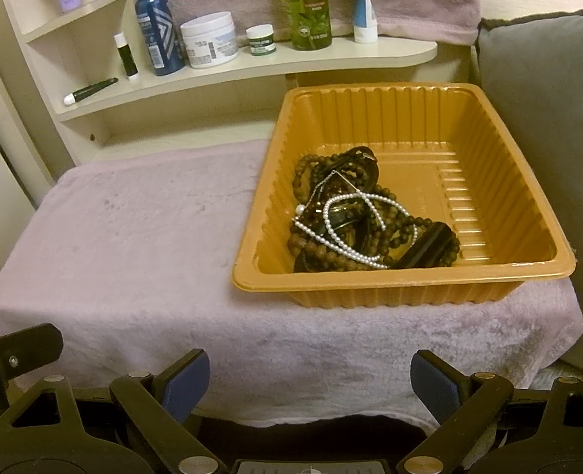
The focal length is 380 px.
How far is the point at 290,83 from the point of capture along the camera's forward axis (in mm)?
396

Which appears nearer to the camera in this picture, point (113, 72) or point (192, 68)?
point (192, 68)

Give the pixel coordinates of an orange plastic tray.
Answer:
(491, 195)

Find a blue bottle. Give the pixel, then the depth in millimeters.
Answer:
[155,31], 385 millimeters

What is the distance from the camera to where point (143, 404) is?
0.235 ft

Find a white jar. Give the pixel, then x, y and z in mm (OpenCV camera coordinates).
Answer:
(209, 38), at (-94, -224, 384)

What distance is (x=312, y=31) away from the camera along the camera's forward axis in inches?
14.86

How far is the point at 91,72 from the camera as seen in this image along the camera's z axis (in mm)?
482

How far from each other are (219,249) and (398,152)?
0.679 feet

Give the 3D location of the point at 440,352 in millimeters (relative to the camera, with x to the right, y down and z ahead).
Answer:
(108, 83, 252)

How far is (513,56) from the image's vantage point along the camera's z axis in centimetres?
30.2

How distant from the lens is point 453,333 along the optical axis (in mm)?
241

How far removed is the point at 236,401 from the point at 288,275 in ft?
0.544

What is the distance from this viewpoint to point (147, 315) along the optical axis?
0.291 m

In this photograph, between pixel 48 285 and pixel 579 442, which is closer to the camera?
pixel 579 442

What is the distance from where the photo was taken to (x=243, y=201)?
1.206 feet

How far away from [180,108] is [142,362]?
14.53 inches

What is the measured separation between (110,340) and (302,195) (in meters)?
0.214

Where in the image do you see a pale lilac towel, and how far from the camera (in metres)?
(147, 262), 0.331 metres

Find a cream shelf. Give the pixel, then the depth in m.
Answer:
(260, 67), 0.384 m

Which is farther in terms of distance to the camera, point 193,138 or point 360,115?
point 193,138

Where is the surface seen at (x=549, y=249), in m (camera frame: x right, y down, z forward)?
(0.154, 0.005, 0.191)
